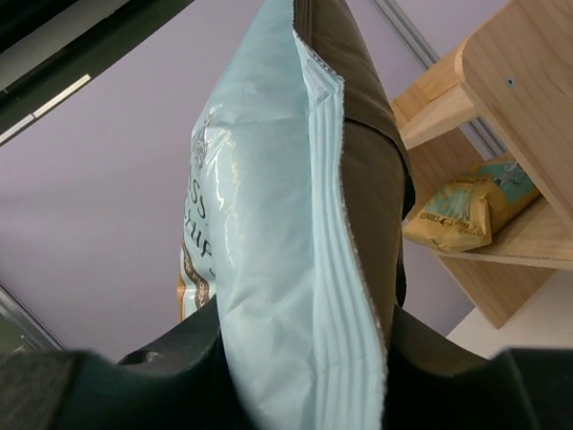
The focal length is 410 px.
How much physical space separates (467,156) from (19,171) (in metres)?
0.887

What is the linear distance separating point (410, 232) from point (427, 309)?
0.310 m

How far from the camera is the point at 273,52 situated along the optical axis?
0.358 feet

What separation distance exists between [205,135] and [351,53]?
49 millimetres

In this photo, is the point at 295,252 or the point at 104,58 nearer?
the point at 295,252

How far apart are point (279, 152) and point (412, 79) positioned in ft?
3.115

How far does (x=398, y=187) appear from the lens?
0.346ft

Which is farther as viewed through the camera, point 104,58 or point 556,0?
point 104,58

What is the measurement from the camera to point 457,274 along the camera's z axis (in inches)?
30.50

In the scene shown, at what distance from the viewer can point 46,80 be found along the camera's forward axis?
7.808 feet

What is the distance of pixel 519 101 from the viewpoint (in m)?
0.383

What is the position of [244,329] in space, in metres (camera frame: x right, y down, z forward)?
(-0.008, 0.022, 0.079)

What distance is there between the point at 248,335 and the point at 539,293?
2.862 feet

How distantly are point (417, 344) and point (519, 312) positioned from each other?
0.839 m

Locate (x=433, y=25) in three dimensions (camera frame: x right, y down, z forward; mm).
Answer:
(320, -411, 881)

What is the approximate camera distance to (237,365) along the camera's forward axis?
0.077 metres

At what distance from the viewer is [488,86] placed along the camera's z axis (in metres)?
0.379

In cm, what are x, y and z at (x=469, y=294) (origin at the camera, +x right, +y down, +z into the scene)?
(35.6, 15.6, 77.7)

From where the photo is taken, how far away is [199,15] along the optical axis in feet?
2.970

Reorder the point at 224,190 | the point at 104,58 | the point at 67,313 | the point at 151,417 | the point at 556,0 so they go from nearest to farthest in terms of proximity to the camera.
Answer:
the point at 151,417 < the point at 224,190 < the point at 556,0 < the point at 67,313 < the point at 104,58

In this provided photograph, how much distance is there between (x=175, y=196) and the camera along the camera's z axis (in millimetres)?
883

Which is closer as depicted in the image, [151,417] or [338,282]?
[151,417]

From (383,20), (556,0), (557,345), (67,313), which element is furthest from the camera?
(383,20)
